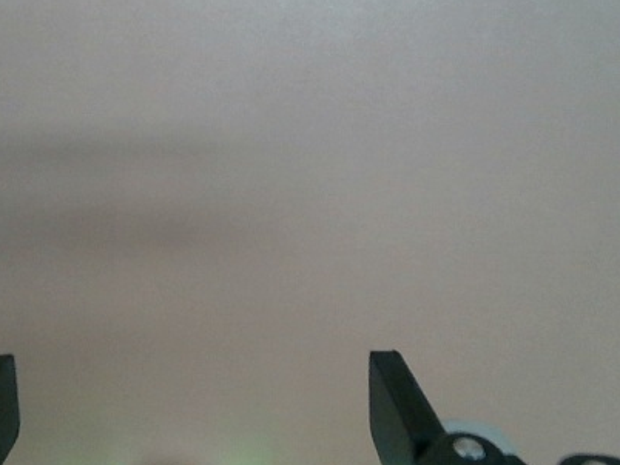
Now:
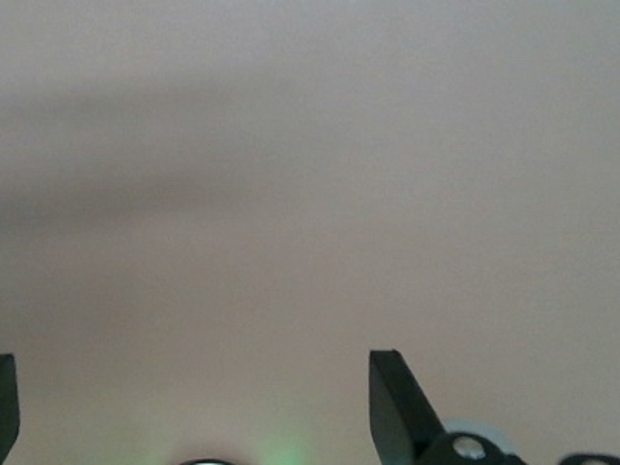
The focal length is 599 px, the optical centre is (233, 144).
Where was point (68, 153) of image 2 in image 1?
[64, 156]
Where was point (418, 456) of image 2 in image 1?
on the gripper
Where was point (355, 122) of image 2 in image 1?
[336, 150]
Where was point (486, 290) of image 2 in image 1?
[450, 322]
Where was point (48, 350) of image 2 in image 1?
[23, 348]
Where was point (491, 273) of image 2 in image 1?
[456, 305]
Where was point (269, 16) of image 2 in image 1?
[264, 44]
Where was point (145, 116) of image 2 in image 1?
[140, 127]
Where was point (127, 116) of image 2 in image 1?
[123, 126]
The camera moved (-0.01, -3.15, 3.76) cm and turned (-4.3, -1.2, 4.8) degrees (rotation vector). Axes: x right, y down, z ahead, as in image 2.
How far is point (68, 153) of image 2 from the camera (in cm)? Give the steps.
Same point in image 1: (64, 156)
Lens distortion: small
Without the rotation = (64, 156) rotated by (4.3, 1.2, -4.8) degrees = (77, 125)
Parallax in y = 125 - 153 = -28 px
Pixels from centre = 125 - 144 = -19 px
Depth = (focal length · move down - pixels from centre · move ahead) / parallax = (599 · (-3.15) - (-19) · 3.76) / (-28) = (-1886.85 - (-71.44)) / (-28) = -1815.41 / (-28) = 64.8 cm
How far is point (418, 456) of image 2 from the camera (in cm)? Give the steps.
Same point in image 1: it moves with the camera, so can't triangulate
Depth by eye ≈ 11.3 cm
